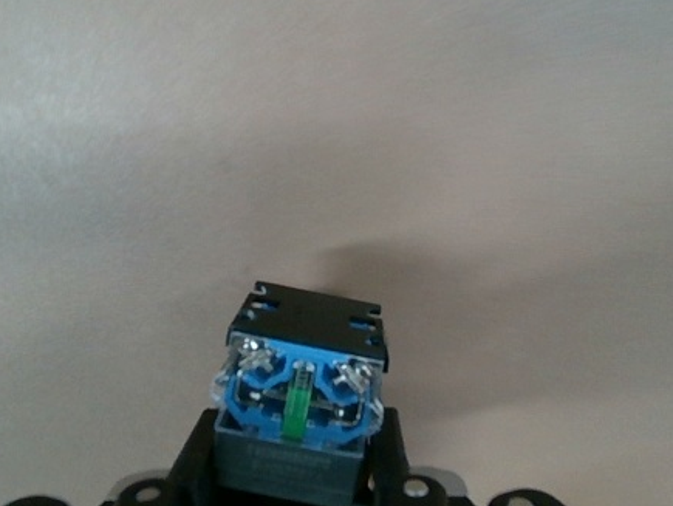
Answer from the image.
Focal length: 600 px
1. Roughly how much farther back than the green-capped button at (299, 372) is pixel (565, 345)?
42 mm.
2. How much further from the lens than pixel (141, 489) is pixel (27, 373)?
67 mm.
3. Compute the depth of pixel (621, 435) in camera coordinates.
180 mm.
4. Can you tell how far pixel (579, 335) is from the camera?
171 mm.
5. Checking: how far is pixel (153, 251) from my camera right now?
171 mm.
